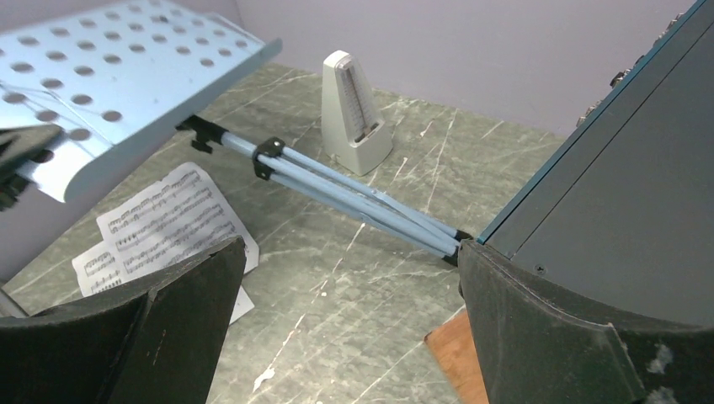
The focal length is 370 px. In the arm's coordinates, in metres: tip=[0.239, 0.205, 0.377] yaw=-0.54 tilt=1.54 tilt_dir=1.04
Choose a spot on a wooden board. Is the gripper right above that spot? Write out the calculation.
Wooden board: at (450, 340)
Spot straight below the gripper: (409, 403)
Offset right in the image ≈ 0.056 m
Offset up in the image ≈ 0.068 m
Image right, in the arm's axes = (cos(yaw), sin(yaw)) = (cos(-0.54), sin(-0.54)) = (0.858, -0.514)
Image up, in the arm's axes = (-sin(yaw), cos(yaw)) = (0.514, 0.858)
Move = offset right × image right + offset up × image up = 0.056 × (0.858, -0.514) + 0.068 × (0.514, 0.858) = (0.083, 0.030) m
New position = tip + move = (0.239, 0.205) + (0.083, 0.030) = (0.322, 0.235) m
Length of the move = √(0.083² + 0.030²) = 0.088 m
Lined up (within 0.02 m)? 0.088 ≥ 0.02, so no
